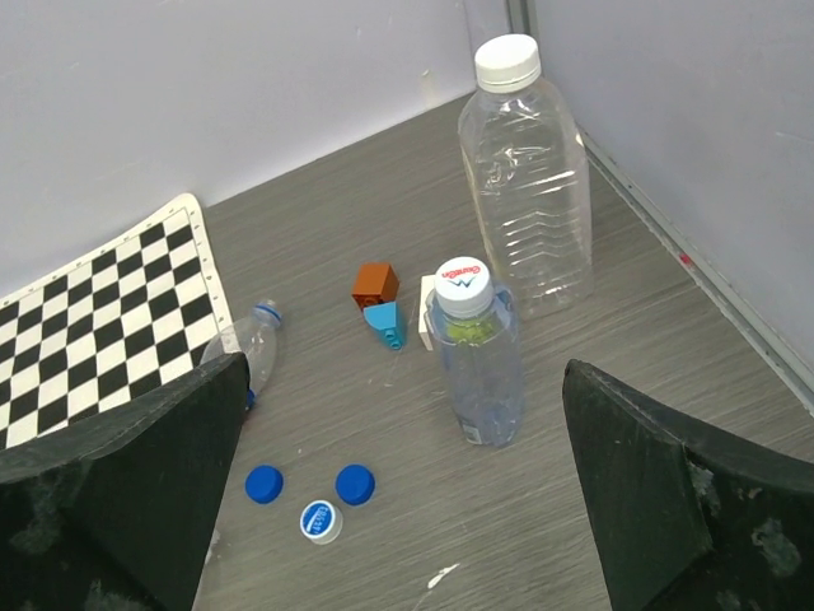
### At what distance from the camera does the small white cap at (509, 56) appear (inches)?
The camera is 13.3 inches from the small white cap at (509, 56).

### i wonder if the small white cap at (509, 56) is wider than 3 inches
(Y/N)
N

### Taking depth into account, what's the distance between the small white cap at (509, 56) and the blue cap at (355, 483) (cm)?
Best guess: 32.6 centimeters.

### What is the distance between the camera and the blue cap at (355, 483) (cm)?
43.5 centimeters.

